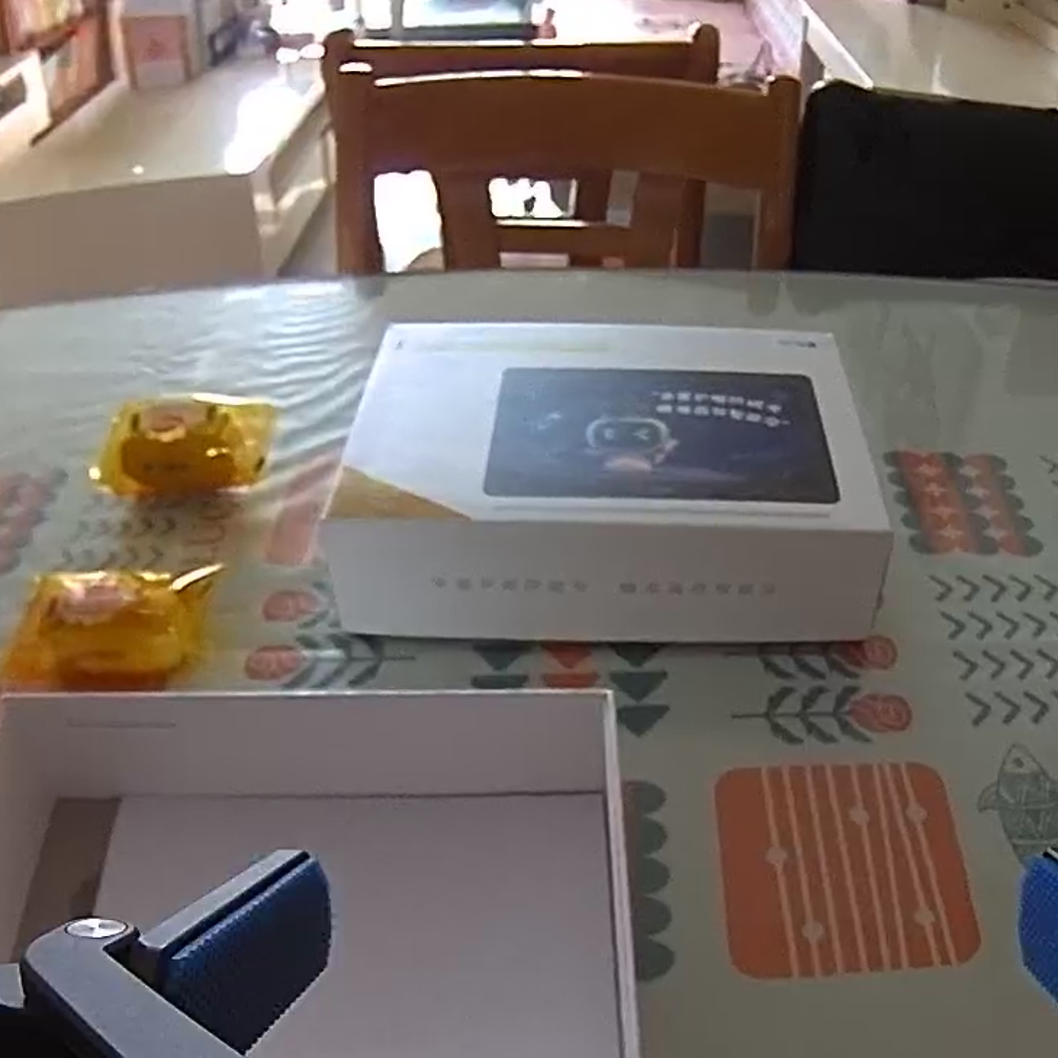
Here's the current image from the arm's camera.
Moving sideways at a steady speed, the black garment at pixel (904,187) would exit the picture quickest by heading which way, right or left?
A: left
B: right
Answer:
B
Which side border of the image, left or right, has more space between it and the black garment at pixel (904,187)?
A: left
B: right
Answer:
A
